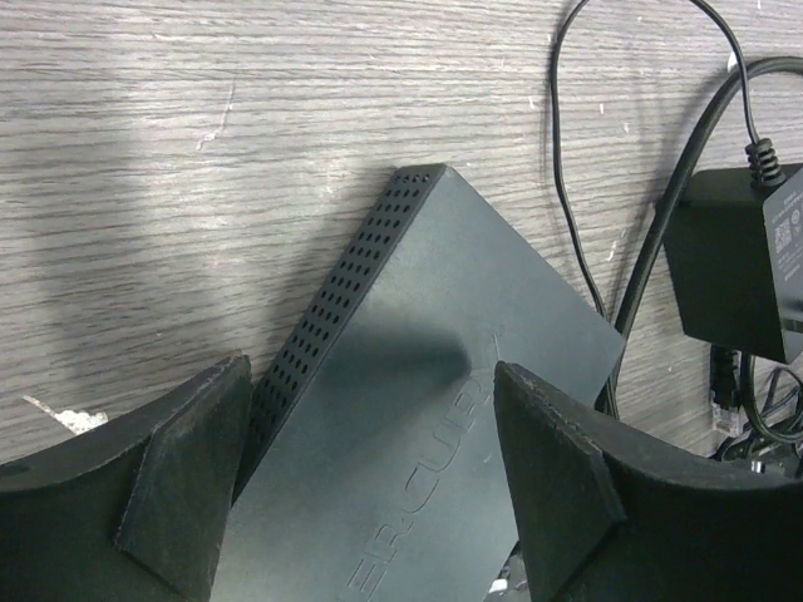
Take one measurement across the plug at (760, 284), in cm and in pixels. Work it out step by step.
True span ≈ 8.0 cm
Edges: (719, 169), (788, 363)
Span in the image = √((788 - 719)² + (363 - 169)²) = 206 px
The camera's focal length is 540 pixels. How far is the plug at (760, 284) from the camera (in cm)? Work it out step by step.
Distance = focal length · true span / span in the image = 540 · 8.0 / 206 = 21.0 cm
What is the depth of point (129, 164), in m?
0.129
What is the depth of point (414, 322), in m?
0.146
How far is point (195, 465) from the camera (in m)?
0.105
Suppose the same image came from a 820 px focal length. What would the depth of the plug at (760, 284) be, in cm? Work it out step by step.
Distance = focal length · true span / span in the image = 820 · 8.0 / 206 = 31.8 cm
